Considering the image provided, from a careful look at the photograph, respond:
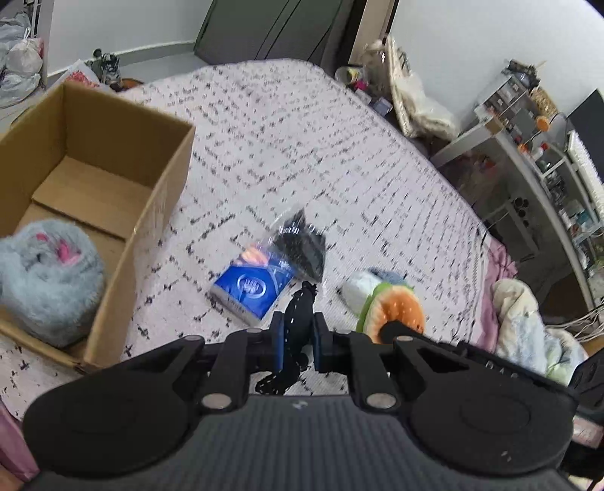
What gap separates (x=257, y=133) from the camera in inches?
14.78

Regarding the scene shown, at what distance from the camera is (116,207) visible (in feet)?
0.721

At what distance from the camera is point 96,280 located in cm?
14.1

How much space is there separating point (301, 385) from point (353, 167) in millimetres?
344

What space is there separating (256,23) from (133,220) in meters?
1.354

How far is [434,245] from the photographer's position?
17.12 inches

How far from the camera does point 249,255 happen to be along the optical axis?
253 millimetres

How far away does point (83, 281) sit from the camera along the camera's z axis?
134mm

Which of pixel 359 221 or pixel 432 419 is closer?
pixel 432 419

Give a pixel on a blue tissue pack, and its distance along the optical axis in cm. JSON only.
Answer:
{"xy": [251, 289], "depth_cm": 23.2}

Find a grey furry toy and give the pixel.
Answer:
[49, 287]

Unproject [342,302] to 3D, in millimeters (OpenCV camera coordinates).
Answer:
(45, 52, 288)

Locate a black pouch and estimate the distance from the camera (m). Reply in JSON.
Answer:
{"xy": [296, 321], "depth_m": 0.138}

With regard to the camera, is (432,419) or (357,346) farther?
(357,346)

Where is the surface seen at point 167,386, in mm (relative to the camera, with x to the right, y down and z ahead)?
(-34, 35, 61)

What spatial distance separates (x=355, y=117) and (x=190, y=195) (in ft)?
1.442

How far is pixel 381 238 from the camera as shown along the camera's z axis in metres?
0.375

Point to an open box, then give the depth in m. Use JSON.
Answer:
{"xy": [94, 196], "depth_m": 0.211}

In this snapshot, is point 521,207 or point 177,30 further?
point 177,30

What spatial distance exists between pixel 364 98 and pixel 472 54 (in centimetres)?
52.5

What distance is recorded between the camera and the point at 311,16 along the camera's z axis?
91.0 centimetres
